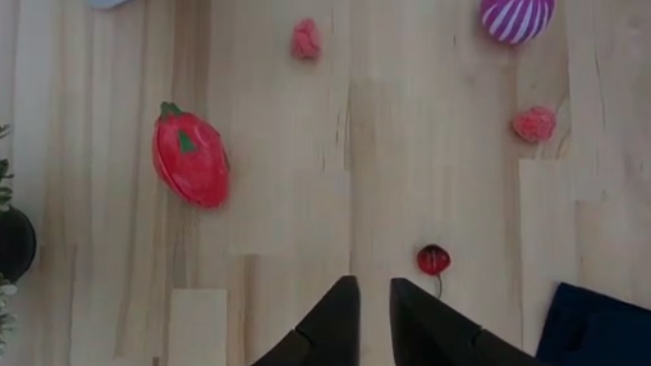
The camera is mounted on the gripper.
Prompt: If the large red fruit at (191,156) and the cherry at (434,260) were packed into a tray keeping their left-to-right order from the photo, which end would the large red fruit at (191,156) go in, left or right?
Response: left

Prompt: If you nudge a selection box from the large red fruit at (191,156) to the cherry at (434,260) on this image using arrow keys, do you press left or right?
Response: right

